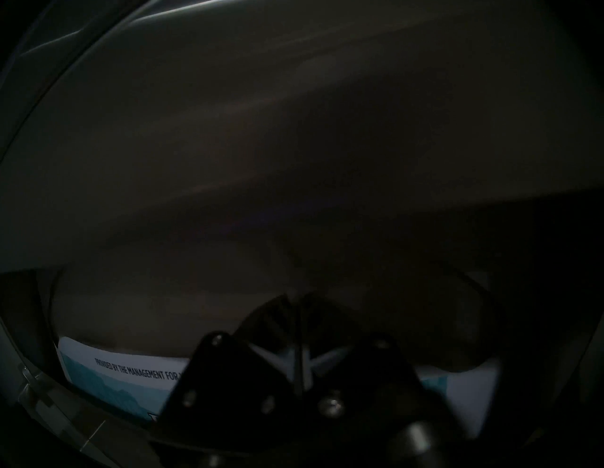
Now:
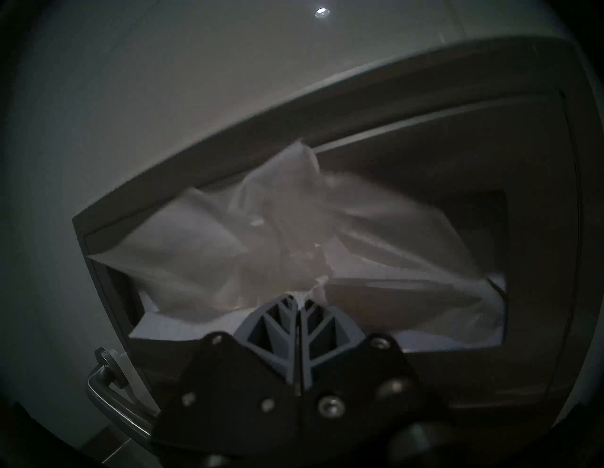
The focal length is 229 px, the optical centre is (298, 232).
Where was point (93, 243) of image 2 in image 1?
out of view
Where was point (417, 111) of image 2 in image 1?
moved
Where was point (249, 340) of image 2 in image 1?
on the gripper
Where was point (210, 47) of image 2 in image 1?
out of view
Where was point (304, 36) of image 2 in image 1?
out of view
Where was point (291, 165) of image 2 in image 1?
moved
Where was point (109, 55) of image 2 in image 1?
out of view
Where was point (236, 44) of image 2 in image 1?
out of view
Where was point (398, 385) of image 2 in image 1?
on the gripper
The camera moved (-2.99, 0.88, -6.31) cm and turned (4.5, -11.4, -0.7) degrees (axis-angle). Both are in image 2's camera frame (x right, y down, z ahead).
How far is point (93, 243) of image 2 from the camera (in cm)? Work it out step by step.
Same point in image 1: out of view, so can't triangulate
Depth ≈ 21.3 cm
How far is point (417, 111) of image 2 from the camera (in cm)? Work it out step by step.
Same point in image 1: it moved, so can't triangulate
Depth ≈ 8.3 cm
